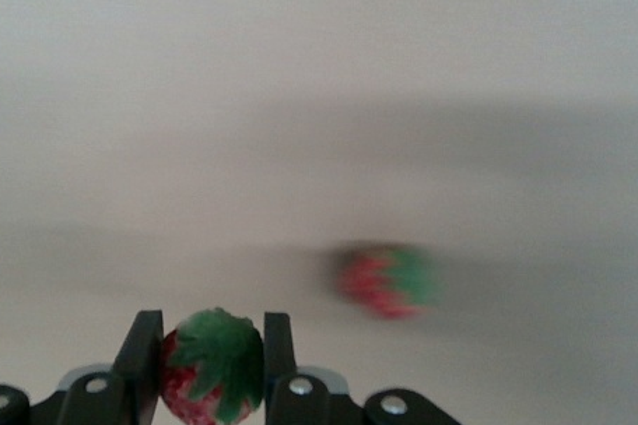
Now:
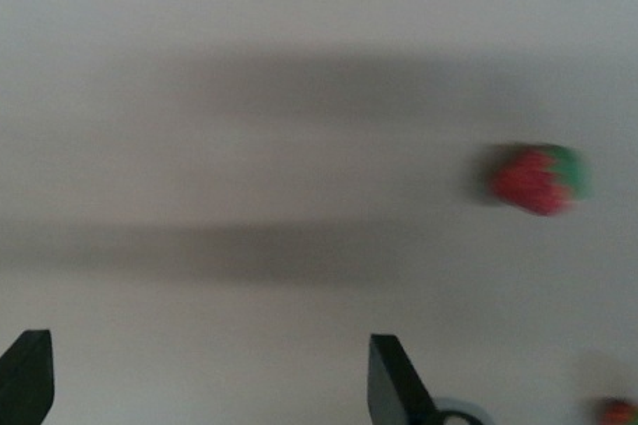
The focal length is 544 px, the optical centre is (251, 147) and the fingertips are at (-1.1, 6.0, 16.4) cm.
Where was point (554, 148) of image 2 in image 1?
[403, 250]
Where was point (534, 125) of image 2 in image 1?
[390, 224]
